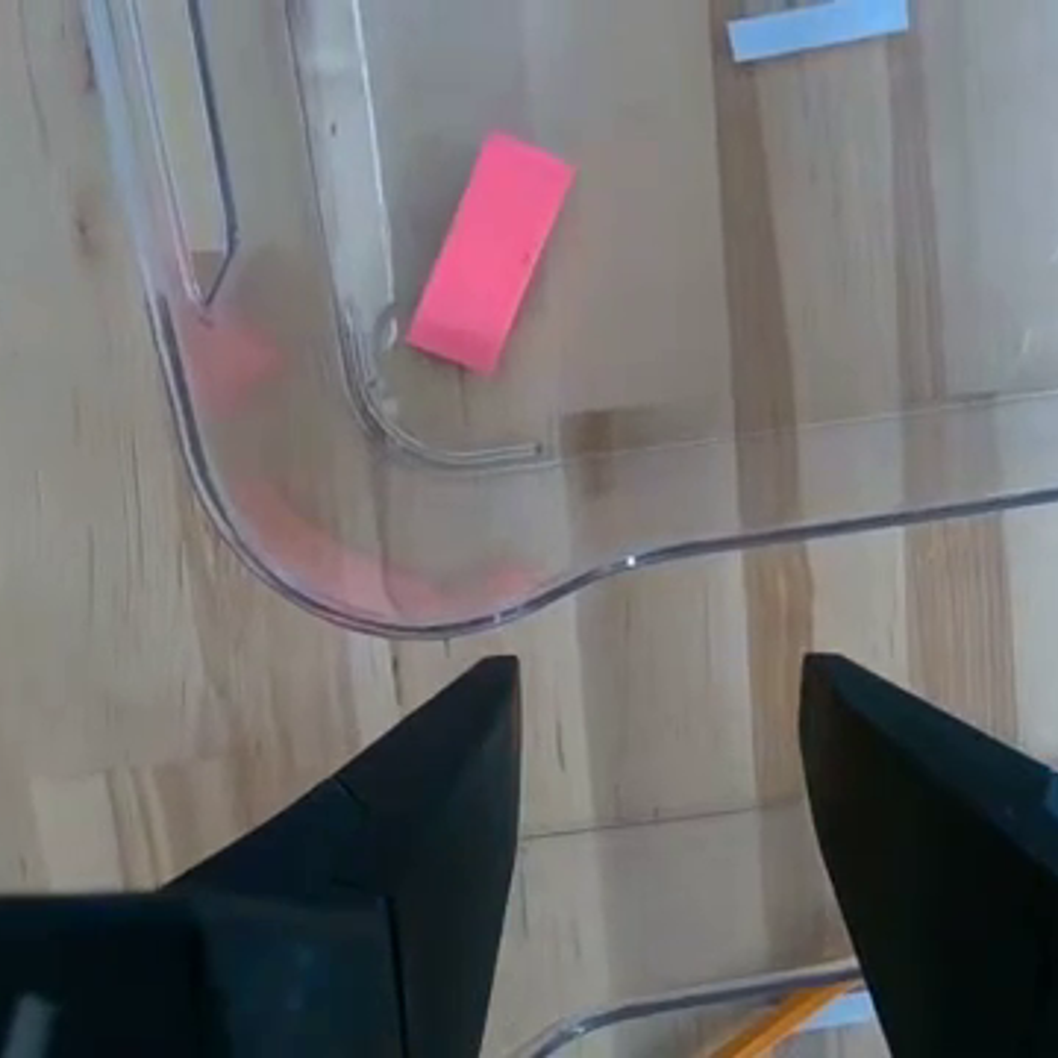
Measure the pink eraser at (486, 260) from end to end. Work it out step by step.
Actual span: about 5.3 cm
Opposite edges: (447, 359), (534, 144)
Span in pixels = sqrt((534 - 447)^2 + (359 - 144)^2) = 232 px
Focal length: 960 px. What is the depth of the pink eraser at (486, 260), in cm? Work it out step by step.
Depth = focal length * actual span / span in pixels = 960 * 5.3 / 232 = 21.9 cm
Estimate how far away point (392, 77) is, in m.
0.221
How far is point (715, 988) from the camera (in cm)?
26.6
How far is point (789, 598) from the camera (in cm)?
25.3
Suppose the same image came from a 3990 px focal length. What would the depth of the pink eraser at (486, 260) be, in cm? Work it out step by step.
Depth = focal length * actual span / span in pixels = 3990 * 5.3 / 232 = 91.2 cm
